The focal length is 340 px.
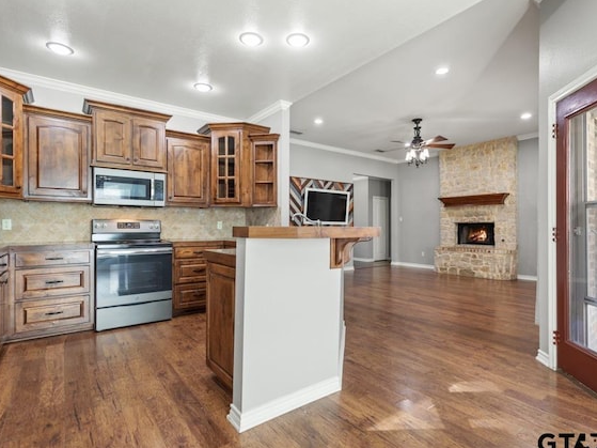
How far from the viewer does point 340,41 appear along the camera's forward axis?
2.92 meters

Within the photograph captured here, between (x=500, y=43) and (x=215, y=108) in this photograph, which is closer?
(x=500, y=43)

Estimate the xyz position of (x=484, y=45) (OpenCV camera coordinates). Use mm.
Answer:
(1775, -1703, 3204)

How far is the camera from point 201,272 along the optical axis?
13.7 ft

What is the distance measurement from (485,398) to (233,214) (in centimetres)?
391

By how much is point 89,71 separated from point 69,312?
7.97 ft

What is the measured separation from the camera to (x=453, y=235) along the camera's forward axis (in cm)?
762

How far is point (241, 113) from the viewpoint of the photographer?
489 centimetres

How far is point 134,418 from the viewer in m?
1.85

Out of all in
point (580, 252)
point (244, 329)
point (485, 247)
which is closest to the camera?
point (244, 329)

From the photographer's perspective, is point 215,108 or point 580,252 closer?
point 580,252

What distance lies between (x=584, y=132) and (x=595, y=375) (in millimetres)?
1554

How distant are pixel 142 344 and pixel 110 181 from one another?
185 centimetres

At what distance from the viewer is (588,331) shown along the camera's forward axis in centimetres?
216

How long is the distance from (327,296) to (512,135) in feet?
21.1

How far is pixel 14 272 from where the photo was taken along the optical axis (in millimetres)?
3047

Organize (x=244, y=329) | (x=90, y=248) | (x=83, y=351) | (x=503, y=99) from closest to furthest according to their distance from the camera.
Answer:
(x=244, y=329) < (x=83, y=351) < (x=90, y=248) < (x=503, y=99)

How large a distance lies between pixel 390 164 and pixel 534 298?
16.2ft

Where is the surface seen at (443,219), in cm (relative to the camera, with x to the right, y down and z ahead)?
(338, -10, 779)

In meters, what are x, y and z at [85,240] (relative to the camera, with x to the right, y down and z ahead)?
(-2.45, 0.18, 3.92)

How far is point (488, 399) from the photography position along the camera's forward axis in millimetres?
2033

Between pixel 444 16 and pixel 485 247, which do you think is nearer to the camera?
pixel 444 16

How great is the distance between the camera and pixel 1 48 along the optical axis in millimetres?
3021
